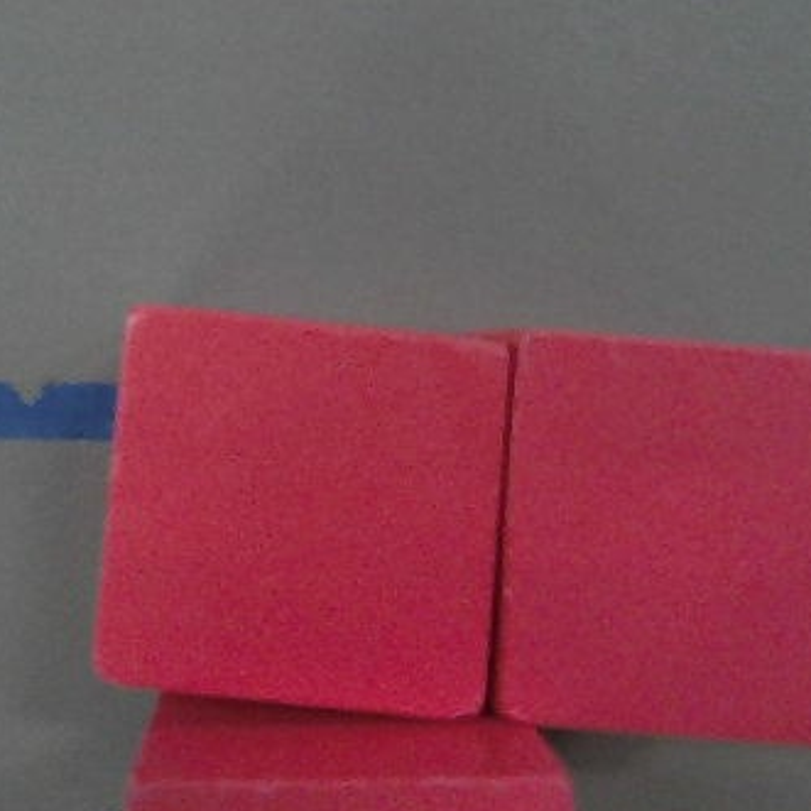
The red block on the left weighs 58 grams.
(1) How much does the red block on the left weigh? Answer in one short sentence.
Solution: It weighs 58 grams.
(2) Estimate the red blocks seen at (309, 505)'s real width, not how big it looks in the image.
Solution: ~5.1 centimetres
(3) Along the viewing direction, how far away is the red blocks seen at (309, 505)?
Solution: ~14.8 centimetres
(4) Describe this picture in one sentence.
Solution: Several red blocks sit close together on a plain grey surface, with a strip of blue tape visible at the left.
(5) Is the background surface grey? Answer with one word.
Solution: Yes
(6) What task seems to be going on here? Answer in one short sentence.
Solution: Blocks seem to be being stacked or arranged.
